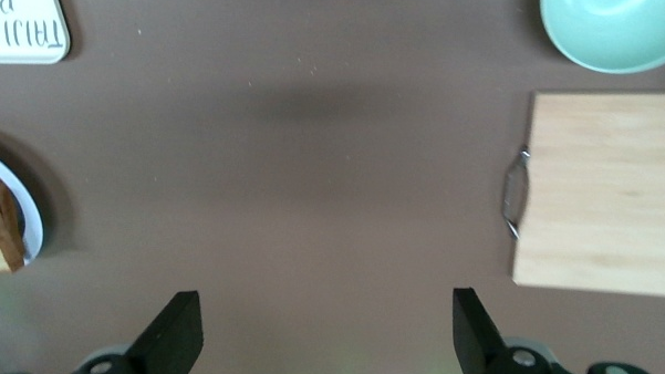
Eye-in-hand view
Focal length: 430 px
Please estimate how far the cutting board seen at (615, 218) lies ahead of the gripper tips along its pointing axis. In meters, please. Return JSON.
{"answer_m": 0.281}

So is the cutting board seen at (615, 218) left of the fingers, or right of them? Return JSON.
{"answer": "right"}

